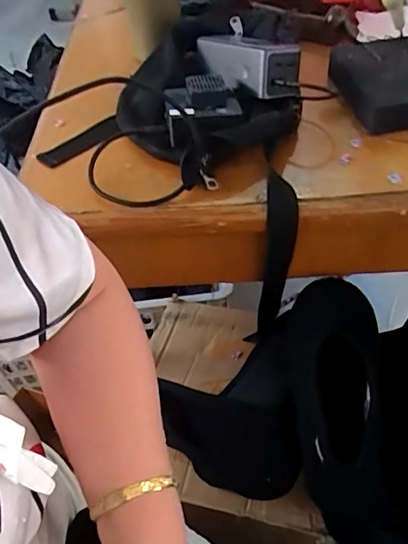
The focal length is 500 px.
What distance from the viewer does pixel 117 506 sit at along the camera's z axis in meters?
0.290

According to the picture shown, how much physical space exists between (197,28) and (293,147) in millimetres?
225

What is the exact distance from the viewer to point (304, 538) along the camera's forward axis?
548 mm

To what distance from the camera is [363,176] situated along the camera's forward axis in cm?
51.3

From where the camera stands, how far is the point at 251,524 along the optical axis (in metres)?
0.568

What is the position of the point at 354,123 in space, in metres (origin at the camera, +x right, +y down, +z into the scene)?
(0.168, -0.154, 0.579)

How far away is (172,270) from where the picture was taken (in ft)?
1.897

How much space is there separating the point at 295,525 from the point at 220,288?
405 millimetres

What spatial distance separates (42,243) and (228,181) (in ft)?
0.869

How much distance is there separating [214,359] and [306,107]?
34.3 centimetres

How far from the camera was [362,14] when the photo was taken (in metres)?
0.742

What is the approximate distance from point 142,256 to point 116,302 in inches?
8.62

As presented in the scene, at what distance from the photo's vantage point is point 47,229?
0.310 meters

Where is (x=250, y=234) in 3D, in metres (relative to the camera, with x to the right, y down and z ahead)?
(0.049, -0.031, 0.515)

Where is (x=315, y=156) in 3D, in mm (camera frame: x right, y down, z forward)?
(117, -111, 539)

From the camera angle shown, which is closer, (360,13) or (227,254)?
(227,254)

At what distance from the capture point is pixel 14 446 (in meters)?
0.221

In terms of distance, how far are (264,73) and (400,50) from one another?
0.203m

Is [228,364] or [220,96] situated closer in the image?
[220,96]

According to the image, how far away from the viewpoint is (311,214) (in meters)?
0.504
